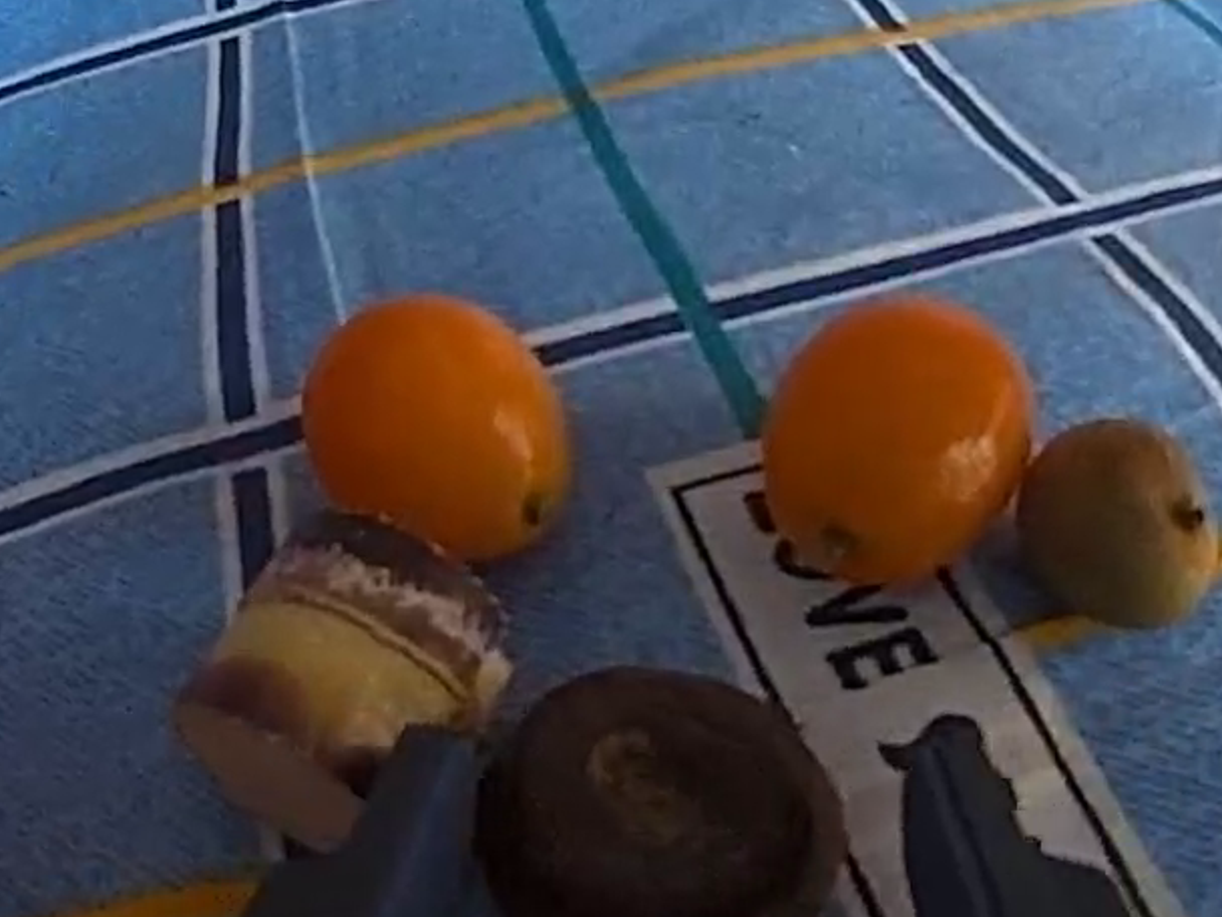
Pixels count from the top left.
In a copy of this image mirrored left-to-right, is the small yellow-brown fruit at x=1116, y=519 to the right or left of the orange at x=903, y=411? Left
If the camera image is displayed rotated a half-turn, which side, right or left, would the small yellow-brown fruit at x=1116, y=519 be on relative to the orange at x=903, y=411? Left
